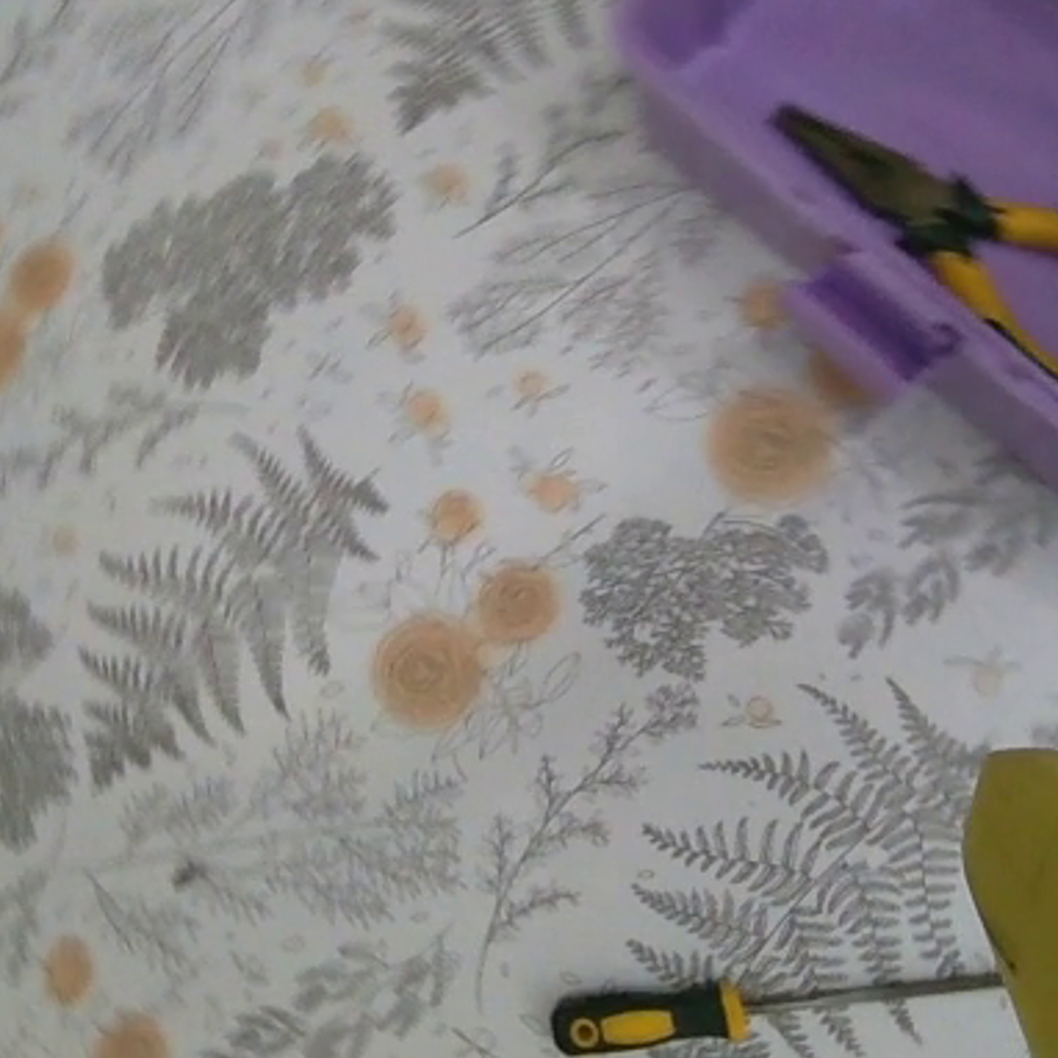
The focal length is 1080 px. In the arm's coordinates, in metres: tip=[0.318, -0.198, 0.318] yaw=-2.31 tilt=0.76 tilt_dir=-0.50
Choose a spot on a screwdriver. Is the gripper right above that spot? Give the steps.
Screwdriver: pixel (613, 1020)
Where the gripper would land: (614, 747)
Error right in the picture ≈ -0.005 m
Error up in the picture ≈ -0.085 m
Picture right, in the arm's axes = (cos(yaw), sin(yaw)) = (cos(-2.31), sin(-2.31)) = (-0.674, -0.739)
Picture up, in the arm's axes = (-sin(yaw), cos(yaw)) = (0.739, -0.674)
Move = error right * picture right + error up * picture up = -0.005 * (-0.674, -0.739) + (-0.085) * (0.739, -0.674) = (-0.059, 0.061) m
Goal = tip + move = (0.318, -0.198) + (-0.059, 0.061) = (0.259, -0.137) m
Distance to move = sqrt((-0.059)^2 + 0.061^2) = 0.085 m
Lined up (within 0.02 m)? 0.085 >= 0.02, so no
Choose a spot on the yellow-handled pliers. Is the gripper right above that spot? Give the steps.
Yellow-handled pliers: pixel (940, 217)
Where the gripper would land: (614, 747)
Error right in the picture ≈ 0.126 m
Error up in the picture ≈ 0.176 m
Picture right, in the arm's axes = (cos(yaw), sin(yaw)) = (cos(-2.31), sin(-2.31)) = (-0.674, -0.739)
Picture up, in the arm's axes = (-sin(yaw), cos(yaw)) = (0.739, -0.674)
Move = error right * picture right + error up * picture up = 0.126 * (-0.674, -0.739) + 0.176 * (0.739, -0.674) = (0.045, -0.212) m
Goal = tip + move = (0.318, -0.198) + (0.045, -0.212) = (0.363, -0.410) m
Distance to move = sqrt(0.045^2 + (-0.212)^2) = 0.217 m
Lined up (within 0.02 m)? 0.217 >= 0.02, so no
